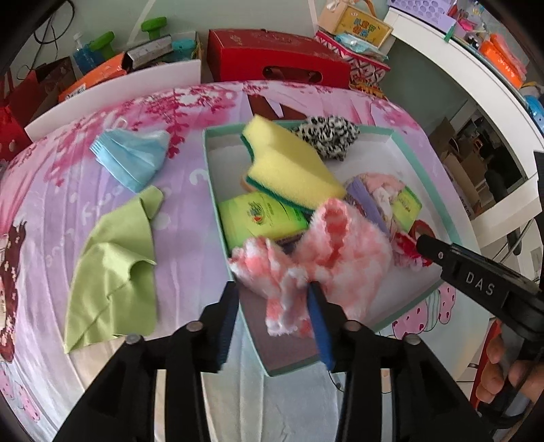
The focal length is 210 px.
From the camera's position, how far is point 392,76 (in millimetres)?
655

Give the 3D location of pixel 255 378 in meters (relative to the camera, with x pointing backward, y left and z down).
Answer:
(-0.137, 0.013, 0.115)

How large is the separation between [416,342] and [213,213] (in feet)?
0.584

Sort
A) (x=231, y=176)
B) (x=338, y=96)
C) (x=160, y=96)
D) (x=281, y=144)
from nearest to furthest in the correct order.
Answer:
(x=281, y=144) → (x=231, y=176) → (x=160, y=96) → (x=338, y=96)

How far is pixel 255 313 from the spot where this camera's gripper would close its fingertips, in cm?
4.0

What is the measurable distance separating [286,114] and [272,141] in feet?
0.544

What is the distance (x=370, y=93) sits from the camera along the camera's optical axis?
46.1cm

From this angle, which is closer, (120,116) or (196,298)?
(196,298)

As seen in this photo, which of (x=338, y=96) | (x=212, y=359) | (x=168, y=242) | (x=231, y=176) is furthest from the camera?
(x=338, y=96)

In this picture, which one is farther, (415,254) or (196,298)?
(415,254)

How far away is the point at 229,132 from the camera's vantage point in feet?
0.666

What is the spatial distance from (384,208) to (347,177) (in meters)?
0.070

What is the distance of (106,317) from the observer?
0.407ft

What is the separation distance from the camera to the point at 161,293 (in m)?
0.148

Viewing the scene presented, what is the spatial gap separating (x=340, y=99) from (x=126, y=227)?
390 mm

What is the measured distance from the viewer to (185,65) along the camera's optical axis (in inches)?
9.61

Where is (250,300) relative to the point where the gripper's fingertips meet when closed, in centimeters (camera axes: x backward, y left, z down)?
(-3.0, 1.6, 1.8)

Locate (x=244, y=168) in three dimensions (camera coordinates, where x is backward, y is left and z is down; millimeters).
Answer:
(-211, 28, -69)

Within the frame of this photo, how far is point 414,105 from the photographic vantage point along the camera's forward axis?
2.783 feet

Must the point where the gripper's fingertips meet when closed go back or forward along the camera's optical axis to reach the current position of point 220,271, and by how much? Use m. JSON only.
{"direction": "forward", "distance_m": 0.035}

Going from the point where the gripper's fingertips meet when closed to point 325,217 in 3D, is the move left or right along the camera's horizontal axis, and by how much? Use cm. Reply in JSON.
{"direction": "right", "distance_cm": 3.8}

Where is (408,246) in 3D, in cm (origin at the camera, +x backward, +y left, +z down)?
(-17.3, -13.4, 1.2)

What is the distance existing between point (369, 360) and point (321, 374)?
0.387 feet

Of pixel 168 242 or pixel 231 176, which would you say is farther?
pixel 231 176

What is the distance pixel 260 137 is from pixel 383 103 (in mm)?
412

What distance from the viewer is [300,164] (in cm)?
13.0

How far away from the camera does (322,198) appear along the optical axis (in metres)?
0.143
